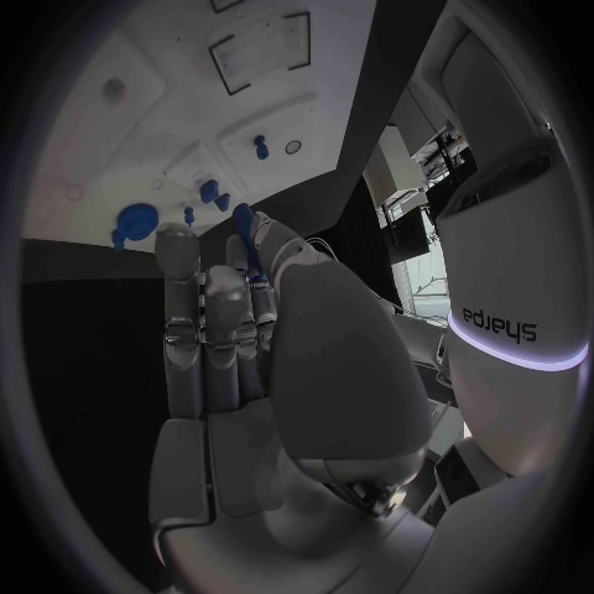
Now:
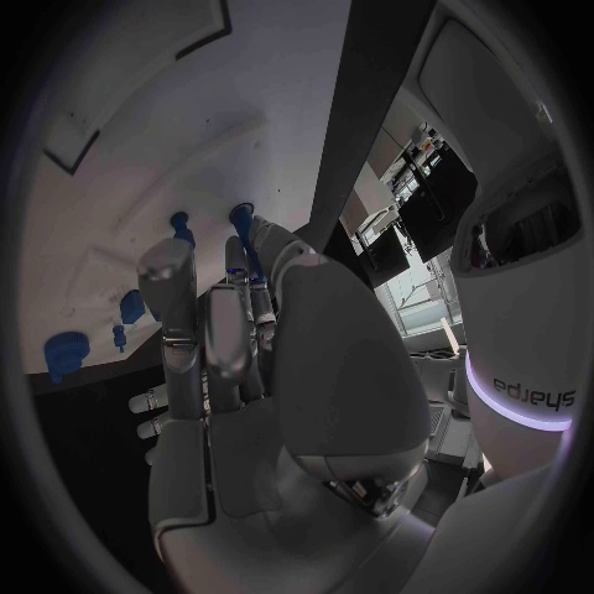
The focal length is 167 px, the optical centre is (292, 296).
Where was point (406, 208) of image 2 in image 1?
[433, 192]
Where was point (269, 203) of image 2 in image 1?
[310, 145]
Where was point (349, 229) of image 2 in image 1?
[376, 198]
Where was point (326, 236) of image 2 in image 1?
[350, 186]
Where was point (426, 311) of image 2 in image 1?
[439, 306]
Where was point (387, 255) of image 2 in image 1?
[410, 234]
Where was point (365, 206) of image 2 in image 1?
[395, 179]
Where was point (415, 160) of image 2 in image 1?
[448, 147]
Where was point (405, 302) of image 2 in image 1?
[421, 290]
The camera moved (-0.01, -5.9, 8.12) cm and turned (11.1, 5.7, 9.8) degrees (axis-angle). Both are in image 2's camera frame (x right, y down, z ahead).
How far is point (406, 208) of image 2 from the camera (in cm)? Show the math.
Match in image 1: (433, 192)
Lens distortion: too large to triangulate
Estimated depth: about 86.5 cm
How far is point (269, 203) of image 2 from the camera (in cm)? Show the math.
Match in image 1: (310, 145)
Lens distortion: too large to triangulate
Estimated depth: about 14.0 cm
